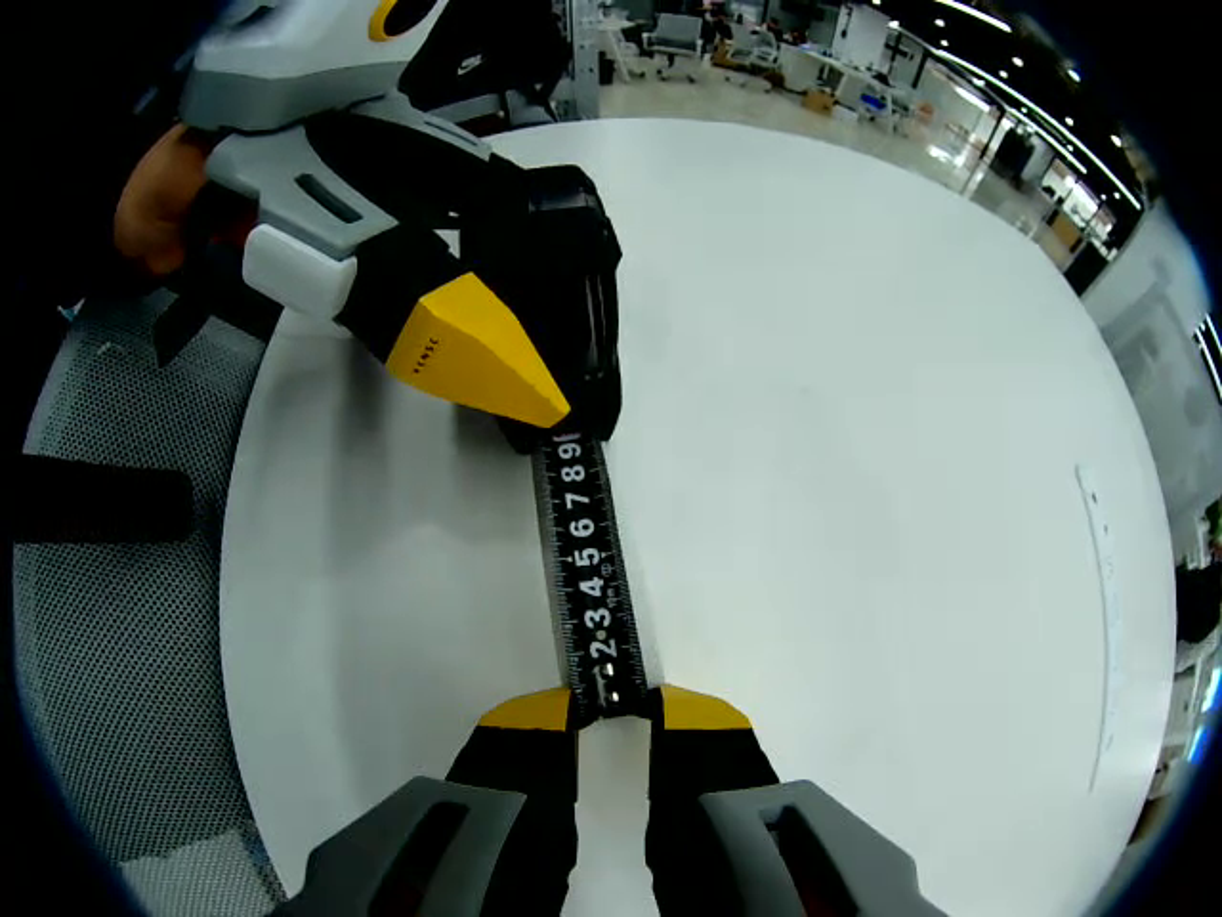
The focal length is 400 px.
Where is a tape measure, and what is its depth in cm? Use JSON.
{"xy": [583, 558], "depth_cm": 12.5}
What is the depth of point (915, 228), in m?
0.245
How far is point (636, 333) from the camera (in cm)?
17.8
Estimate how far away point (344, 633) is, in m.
0.131
